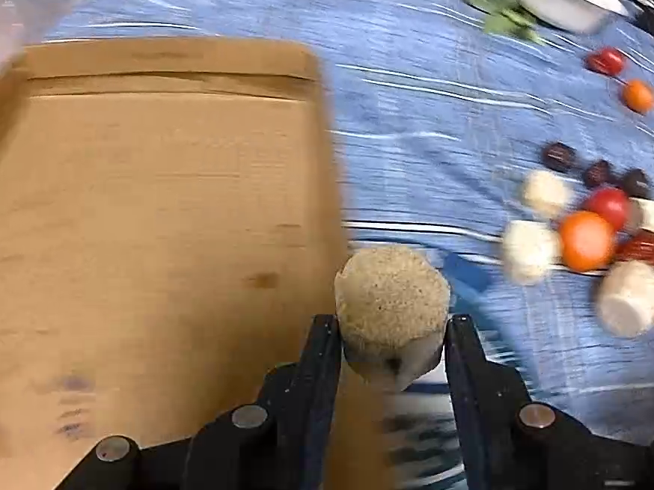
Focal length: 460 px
Centring the flat cardboard tray seen at column 111, row 258 horizontally in the photo means moving it to the right.
direction to move the flat cardboard tray seen at column 111, row 258 to reach the beige puffed rice cake, left or right: right
the beige puffed rice cake is the destination; in depth from the camera, the flat cardboard tray seen at column 111, row 258 goes closer
